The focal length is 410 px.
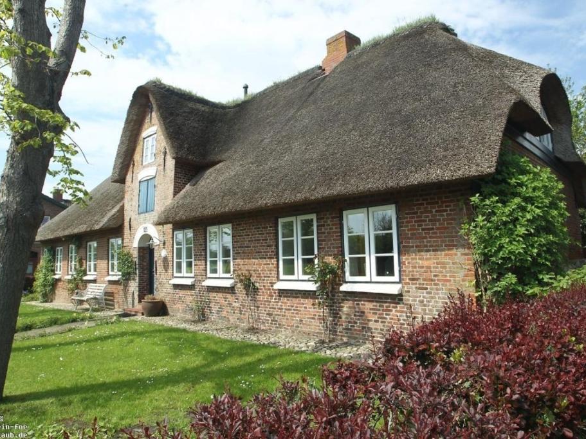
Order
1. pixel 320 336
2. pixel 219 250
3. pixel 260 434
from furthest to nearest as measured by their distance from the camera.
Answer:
pixel 219 250 > pixel 320 336 > pixel 260 434

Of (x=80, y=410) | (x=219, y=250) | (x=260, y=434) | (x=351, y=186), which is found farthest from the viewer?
(x=219, y=250)

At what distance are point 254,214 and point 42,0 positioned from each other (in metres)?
5.81

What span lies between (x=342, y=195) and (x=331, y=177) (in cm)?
64

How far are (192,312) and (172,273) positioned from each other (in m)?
1.67

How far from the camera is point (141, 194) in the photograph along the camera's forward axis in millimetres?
15003

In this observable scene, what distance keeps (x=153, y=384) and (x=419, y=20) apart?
10835 millimetres

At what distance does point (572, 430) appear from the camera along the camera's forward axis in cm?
270

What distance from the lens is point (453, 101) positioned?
298 inches

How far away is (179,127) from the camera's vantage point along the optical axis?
13813mm

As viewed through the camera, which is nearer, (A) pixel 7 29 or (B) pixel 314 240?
(A) pixel 7 29

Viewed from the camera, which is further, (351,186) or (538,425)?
(351,186)

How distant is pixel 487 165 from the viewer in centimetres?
598

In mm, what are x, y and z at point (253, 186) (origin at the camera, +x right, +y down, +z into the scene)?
(-927, -783, 9705)

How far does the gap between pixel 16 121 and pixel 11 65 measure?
1180 mm

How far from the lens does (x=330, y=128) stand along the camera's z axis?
31.3 feet

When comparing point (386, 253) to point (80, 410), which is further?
point (386, 253)

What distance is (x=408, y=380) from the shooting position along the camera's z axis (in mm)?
2432

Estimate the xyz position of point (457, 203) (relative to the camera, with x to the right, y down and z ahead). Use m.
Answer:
(2.75, -0.27, 6.89)

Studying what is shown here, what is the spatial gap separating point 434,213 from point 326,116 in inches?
167

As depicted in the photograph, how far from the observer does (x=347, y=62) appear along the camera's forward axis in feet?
41.0

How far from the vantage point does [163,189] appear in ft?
45.1

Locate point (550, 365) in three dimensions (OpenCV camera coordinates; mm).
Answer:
(1774, 1006, 2817)
